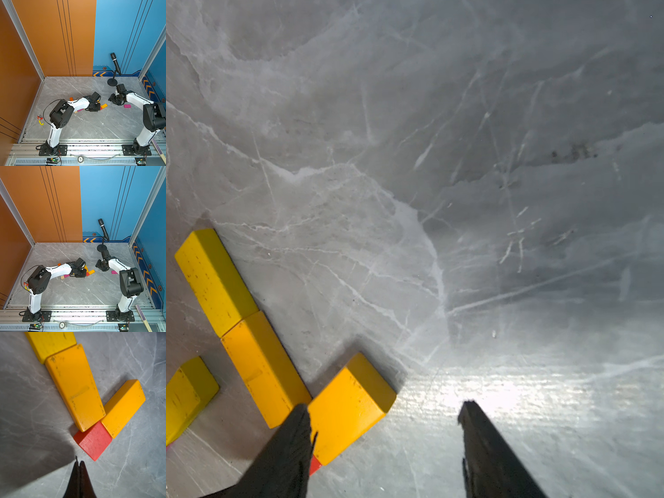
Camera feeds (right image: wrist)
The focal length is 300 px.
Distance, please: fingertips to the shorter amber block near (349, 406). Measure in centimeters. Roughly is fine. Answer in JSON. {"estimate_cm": 7}
